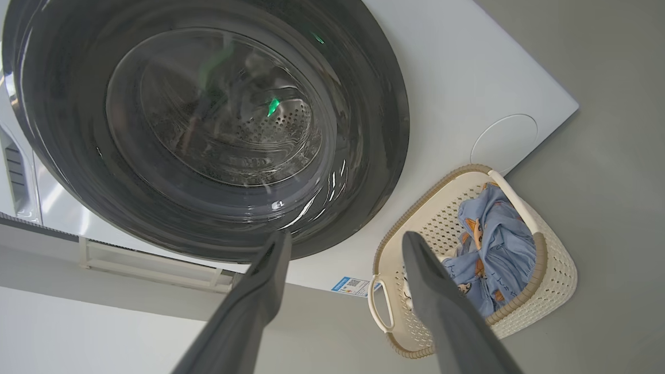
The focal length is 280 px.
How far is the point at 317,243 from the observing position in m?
0.493

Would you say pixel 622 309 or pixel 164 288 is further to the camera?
pixel 164 288

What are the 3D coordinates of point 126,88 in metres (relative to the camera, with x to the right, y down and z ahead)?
(-0.257, -0.122, 0.352)

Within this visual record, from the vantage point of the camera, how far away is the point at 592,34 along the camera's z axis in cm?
44.6

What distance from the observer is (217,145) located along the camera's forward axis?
1.463 ft

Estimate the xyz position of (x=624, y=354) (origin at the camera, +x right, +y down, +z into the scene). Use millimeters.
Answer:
(328, 187, 292)

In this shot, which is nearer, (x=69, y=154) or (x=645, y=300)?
(x=645, y=300)

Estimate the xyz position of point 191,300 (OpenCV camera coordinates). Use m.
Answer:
(-0.745, 0.602, 1.489)

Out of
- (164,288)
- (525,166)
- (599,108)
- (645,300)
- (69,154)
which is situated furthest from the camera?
(164,288)

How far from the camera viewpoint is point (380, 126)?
347mm

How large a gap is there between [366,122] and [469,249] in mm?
288

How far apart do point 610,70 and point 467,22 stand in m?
0.274

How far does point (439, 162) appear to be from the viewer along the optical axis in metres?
0.452

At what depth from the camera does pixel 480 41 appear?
33.6 cm

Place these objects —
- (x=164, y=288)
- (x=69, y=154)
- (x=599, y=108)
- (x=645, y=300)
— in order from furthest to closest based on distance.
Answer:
(x=164, y=288), (x=599, y=108), (x=69, y=154), (x=645, y=300)

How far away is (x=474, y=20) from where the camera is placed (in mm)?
321

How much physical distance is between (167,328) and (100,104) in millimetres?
1304

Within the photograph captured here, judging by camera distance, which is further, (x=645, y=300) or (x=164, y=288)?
(x=164, y=288)

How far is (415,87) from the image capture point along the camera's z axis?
36.6 centimetres

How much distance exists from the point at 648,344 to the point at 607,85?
350mm

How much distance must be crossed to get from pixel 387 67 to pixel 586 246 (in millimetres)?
353

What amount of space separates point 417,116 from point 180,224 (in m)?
0.406

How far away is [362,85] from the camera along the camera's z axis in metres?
0.315
